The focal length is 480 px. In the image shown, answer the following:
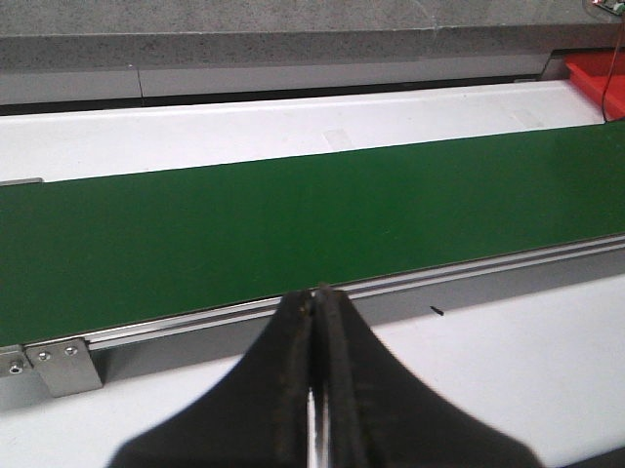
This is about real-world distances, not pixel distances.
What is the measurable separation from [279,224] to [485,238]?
171 millimetres

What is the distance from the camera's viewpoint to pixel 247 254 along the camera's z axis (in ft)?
1.192

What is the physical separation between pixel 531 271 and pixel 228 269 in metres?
0.302

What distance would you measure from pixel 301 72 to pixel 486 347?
1.318 feet

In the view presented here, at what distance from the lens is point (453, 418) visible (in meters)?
0.067

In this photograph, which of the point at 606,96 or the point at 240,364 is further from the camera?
the point at 606,96

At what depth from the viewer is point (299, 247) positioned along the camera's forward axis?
37.4 centimetres

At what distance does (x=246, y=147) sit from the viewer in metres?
0.562

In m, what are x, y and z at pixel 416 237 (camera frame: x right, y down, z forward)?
(0.085, 0.021, 0.394)

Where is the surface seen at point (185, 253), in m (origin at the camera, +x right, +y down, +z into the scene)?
(-0.096, 0.031, 0.358)

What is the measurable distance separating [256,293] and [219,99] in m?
0.360

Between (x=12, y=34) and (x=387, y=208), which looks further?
(x=12, y=34)

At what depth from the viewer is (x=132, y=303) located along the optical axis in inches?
12.76

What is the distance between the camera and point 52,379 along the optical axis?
0.325m

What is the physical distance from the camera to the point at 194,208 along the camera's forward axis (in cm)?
39.2

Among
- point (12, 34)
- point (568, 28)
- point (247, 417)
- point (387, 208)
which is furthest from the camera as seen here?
point (568, 28)

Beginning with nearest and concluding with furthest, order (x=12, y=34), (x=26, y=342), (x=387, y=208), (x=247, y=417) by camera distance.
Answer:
(x=247, y=417), (x=26, y=342), (x=387, y=208), (x=12, y=34)

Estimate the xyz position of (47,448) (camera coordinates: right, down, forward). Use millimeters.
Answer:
(-177, 158, 320)

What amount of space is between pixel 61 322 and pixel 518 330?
1.186ft

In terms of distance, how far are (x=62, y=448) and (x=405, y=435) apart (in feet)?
1.114

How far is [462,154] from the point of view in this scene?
476 millimetres

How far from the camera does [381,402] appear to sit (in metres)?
0.072

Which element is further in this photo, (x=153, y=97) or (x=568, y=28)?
(x=568, y=28)
